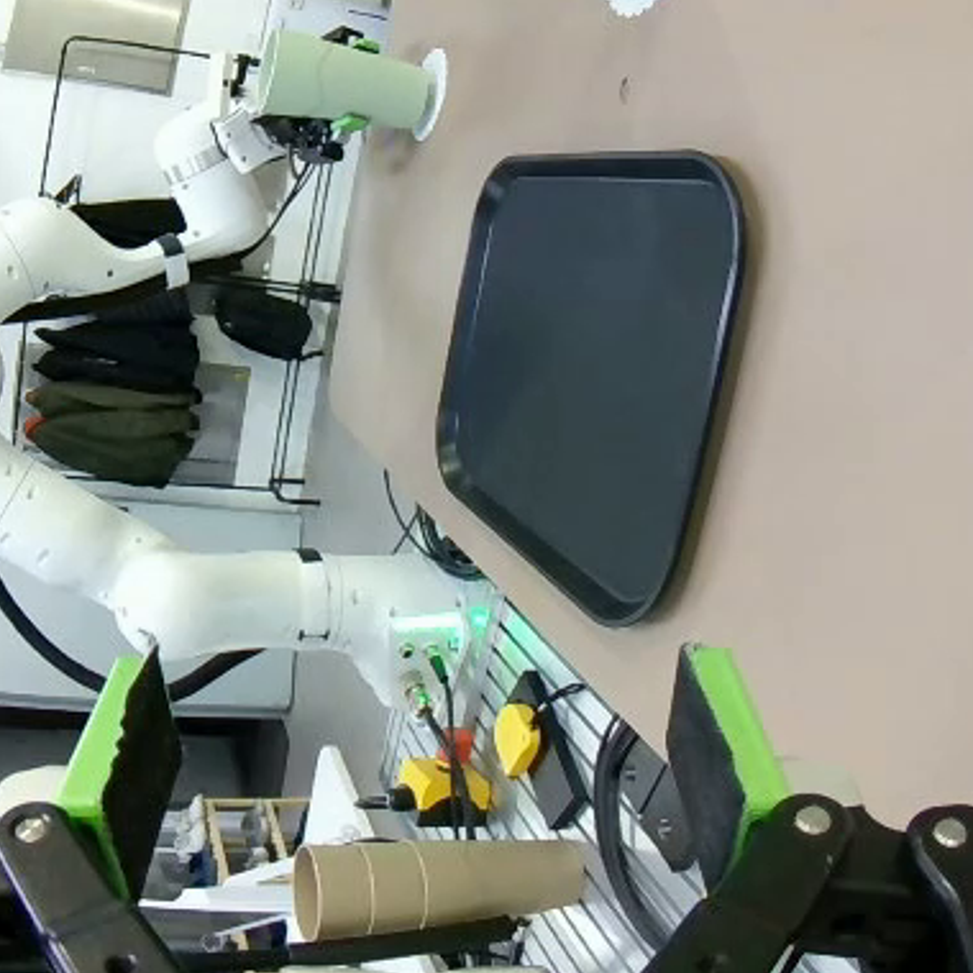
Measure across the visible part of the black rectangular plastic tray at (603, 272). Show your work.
Real span: about 26.4 cm
Edge pixels: (545, 575), (626, 156)
Span in pixels = sqrt((626 - 545)^2 + (575 - 156)^2) = 427 px
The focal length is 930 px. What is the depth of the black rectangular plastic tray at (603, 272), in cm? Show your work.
Depth = focal length * real span / span in pixels = 930 * 26.4 / 427 = 57.5 cm
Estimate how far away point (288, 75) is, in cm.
84.3
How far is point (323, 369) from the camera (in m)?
4.508
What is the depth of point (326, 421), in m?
4.376
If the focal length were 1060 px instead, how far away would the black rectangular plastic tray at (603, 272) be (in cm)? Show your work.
Depth = focal length * real span / span in pixels = 1060 * 26.4 / 427 = 65.5 cm
